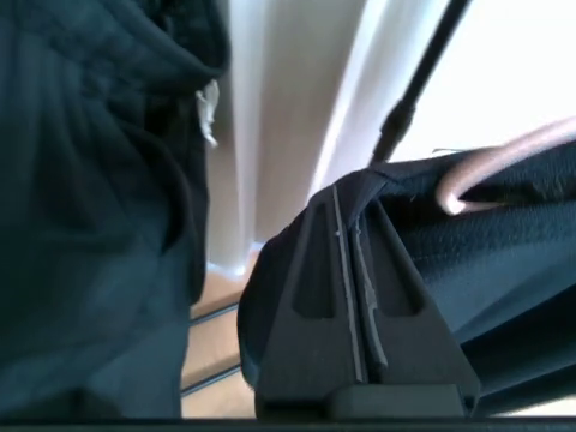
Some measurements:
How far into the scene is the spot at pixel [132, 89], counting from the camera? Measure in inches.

Roughly 8.8 inches.

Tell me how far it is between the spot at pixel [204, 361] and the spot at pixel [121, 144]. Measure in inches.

~39.2 inches

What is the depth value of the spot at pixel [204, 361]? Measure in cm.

109.4 centimetres or so.

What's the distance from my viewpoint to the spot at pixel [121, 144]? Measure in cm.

Approximately 21.3 centimetres.

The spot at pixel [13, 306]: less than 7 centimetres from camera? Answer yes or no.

no

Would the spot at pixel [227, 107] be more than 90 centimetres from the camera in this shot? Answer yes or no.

no

